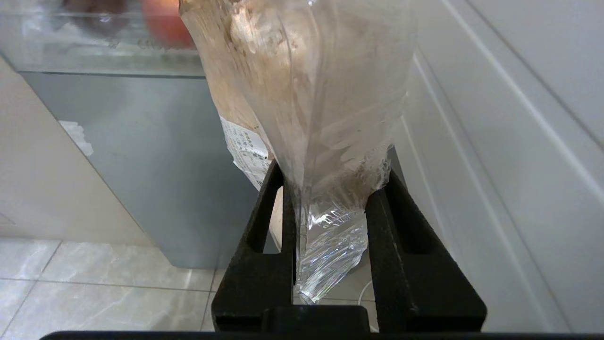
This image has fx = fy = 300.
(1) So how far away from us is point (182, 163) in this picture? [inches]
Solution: around 25.5 in
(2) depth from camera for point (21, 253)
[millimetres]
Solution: around 1096 mm
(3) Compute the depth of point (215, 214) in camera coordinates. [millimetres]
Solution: around 799 mm
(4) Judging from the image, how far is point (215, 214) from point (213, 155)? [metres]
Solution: around 0.231 m
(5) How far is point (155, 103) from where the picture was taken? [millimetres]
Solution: around 532 mm
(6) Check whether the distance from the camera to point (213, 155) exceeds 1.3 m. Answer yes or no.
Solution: no
